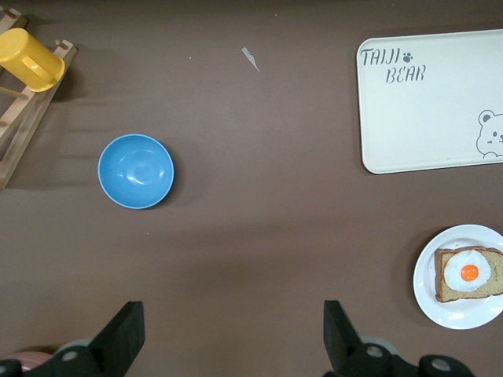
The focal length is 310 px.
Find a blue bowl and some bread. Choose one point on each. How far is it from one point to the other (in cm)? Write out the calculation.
Blue bowl: pixel (135, 164), depth ≈ 57.5 cm
Bread: pixel (457, 294), depth ≈ 60.7 cm
Gap across the image ≈ 68.3 cm
Depth gap = 60.7 − 57.5 = 3.2 cm
Straight-line distance = √(gap across the image² + depth gap²) = √(68.3² + 3.2²) = 68.4 cm
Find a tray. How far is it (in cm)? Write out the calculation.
Position in the image: (430, 89)
Edges: (428, 36), (437, 168)
Size in the image = √((437 − 428)² + (168 − 36)²) = 132 px
Real size ≈ 26.3 cm
Depth = focal length × real size ÷ size in the image = 310 × 26.3 ÷ 132 = 61.8 cm
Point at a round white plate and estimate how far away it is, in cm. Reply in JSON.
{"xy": [461, 314], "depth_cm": 63.1}
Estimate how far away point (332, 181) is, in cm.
61.4
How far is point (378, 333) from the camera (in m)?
0.644
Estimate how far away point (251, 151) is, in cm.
60.0
